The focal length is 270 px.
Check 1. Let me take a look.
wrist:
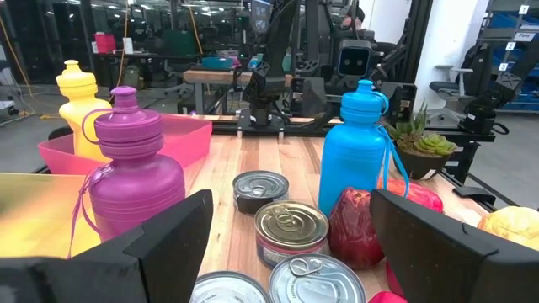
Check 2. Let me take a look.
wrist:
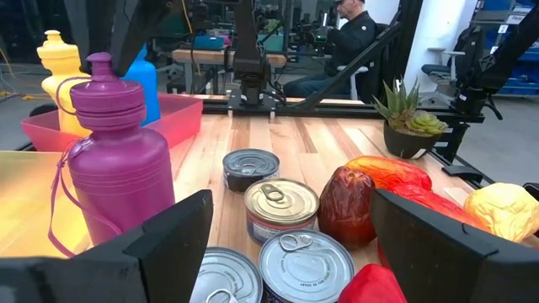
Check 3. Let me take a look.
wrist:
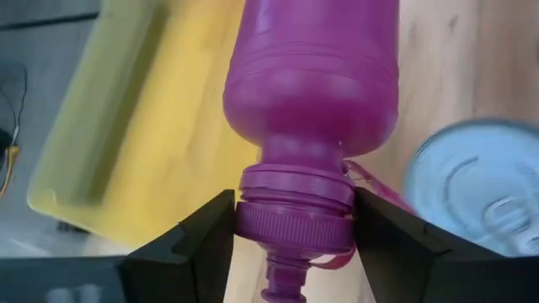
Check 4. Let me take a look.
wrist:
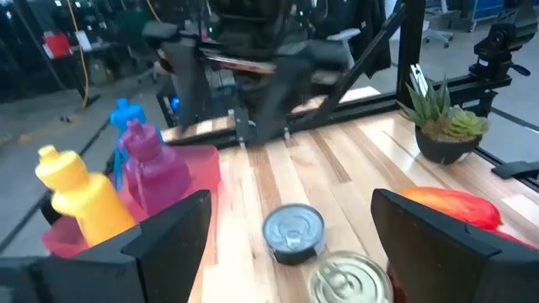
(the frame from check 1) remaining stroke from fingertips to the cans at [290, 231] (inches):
6
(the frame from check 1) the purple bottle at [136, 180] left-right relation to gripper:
left
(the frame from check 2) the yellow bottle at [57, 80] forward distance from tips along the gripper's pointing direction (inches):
11
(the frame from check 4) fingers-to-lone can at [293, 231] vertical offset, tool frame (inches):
7 down
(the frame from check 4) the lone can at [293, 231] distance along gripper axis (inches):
8
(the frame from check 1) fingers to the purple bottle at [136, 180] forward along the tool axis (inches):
3
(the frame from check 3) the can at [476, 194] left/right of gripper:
right
